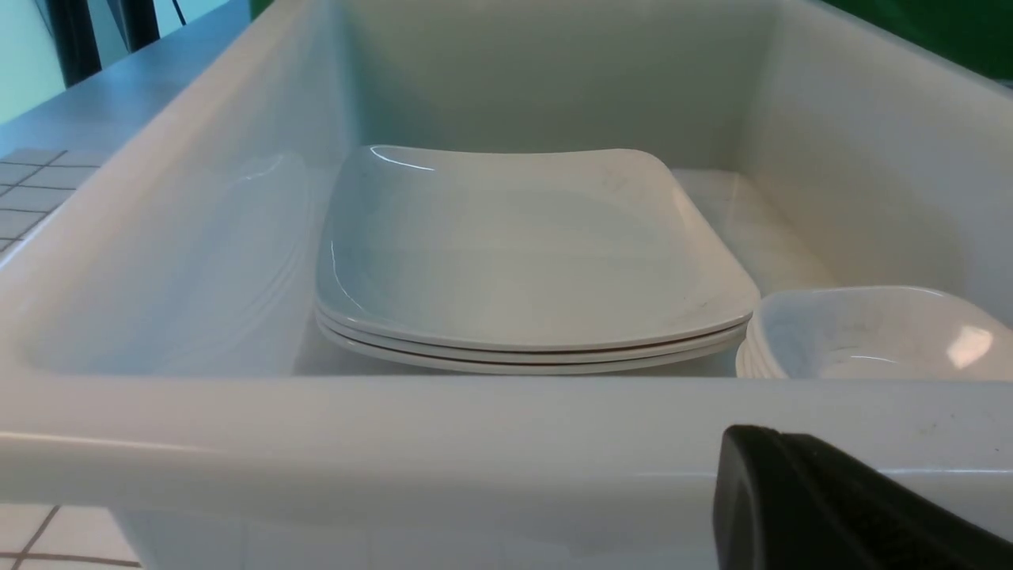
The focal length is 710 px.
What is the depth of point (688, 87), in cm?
57.9
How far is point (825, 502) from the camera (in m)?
0.081
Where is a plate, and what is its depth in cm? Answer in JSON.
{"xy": [514, 245], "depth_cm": 45.4}
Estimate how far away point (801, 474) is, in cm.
8.4
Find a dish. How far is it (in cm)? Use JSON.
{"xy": [871, 333], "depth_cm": 34.6}
